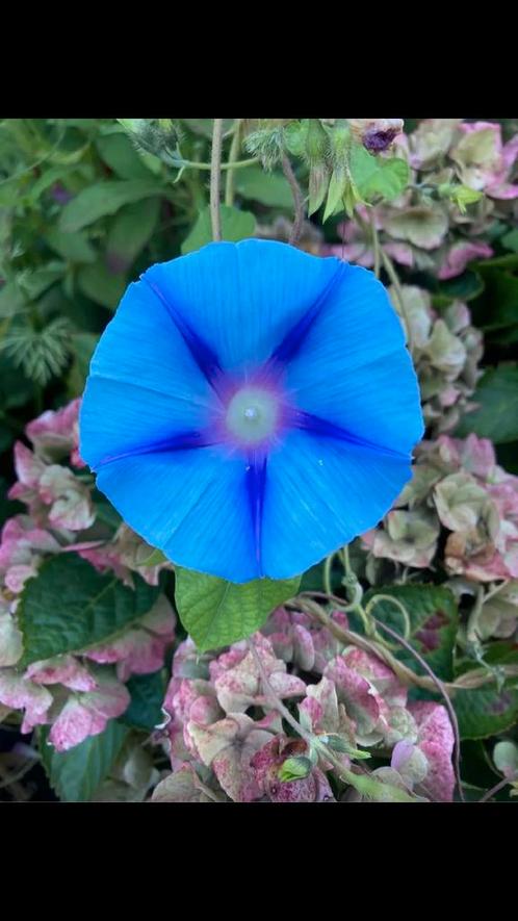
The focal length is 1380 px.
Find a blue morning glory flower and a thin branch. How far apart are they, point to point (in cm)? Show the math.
Blue morning glory flower: at (252, 408), depth ≈ 32.1 cm
Thin branch: at (443, 696), depth ≈ 38.1 cm
Difference in the image plane ≈ 9.3 cm
Depth difference = 38.1 − 32.1 = 6.0 cm
Total distance = √(difference in the image plane² + depth difference²) = √(9.3² + 6.0²) = 11.1 cm
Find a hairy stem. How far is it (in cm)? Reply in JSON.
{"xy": [215, 179], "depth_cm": 33.6}
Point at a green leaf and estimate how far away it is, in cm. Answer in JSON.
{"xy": [77, 607], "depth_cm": 40.9}
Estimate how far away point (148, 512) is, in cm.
31.1
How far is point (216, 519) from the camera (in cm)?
31.2
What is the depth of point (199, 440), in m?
0.318
